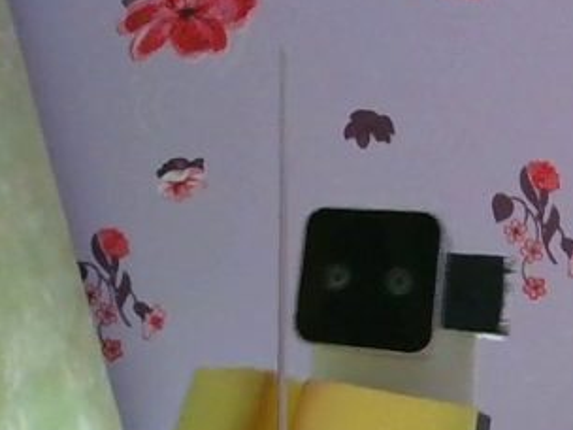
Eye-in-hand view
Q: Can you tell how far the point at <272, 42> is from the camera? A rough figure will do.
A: I'd estimate 63 cm.
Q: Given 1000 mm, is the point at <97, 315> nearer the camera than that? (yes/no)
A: yes
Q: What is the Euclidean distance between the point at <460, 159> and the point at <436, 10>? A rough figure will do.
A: It's about 12 cm.
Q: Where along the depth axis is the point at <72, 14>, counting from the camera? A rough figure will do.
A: Roughly 64 cm from the viewpoint.
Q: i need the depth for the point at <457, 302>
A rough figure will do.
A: Estimated at 21 cm.
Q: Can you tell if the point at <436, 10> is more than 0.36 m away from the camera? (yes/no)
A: yes
